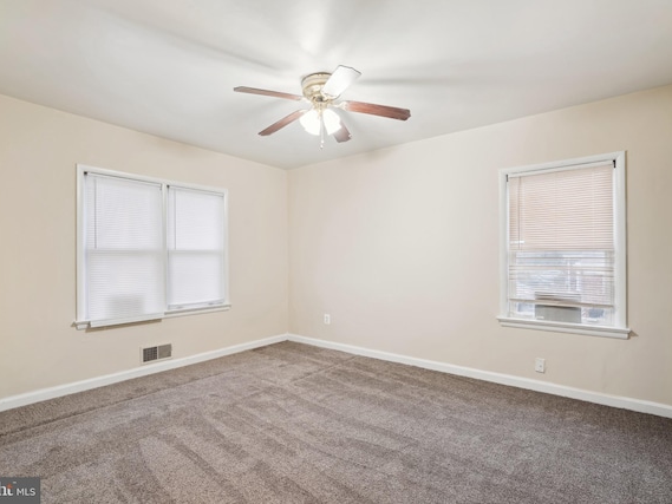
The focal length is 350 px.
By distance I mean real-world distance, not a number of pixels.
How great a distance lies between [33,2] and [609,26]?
3123 mm

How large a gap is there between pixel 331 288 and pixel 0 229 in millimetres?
3378

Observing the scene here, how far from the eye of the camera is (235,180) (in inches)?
182

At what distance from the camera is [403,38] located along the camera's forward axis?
2.08 metres

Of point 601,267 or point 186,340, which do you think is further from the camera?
point 186,340

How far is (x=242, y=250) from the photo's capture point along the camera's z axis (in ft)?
15.4

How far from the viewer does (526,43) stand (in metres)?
2.13

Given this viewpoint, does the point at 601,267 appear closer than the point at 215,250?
Yes

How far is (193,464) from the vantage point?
6.98 ft

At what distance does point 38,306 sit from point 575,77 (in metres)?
4.71

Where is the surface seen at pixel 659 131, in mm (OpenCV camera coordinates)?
(2524, -939, 2715)

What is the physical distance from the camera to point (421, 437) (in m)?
2.44

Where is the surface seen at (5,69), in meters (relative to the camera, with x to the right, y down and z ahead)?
(-2.31, -1.28, 2.44)

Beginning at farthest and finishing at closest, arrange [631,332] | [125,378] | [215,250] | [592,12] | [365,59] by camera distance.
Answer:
[215,250]
[125,378]
[631,332]
[365,59]
[592,12]

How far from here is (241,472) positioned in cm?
205

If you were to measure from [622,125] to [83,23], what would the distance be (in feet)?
12.7

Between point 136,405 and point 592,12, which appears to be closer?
point 592,12

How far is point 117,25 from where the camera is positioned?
77.4 inches

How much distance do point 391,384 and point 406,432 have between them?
37.6 inches

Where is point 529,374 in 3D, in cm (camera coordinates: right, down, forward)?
(182, 116, 327)

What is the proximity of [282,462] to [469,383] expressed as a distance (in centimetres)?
209

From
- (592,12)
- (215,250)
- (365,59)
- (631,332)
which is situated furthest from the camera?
(215,250)

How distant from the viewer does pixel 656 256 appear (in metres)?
2.73
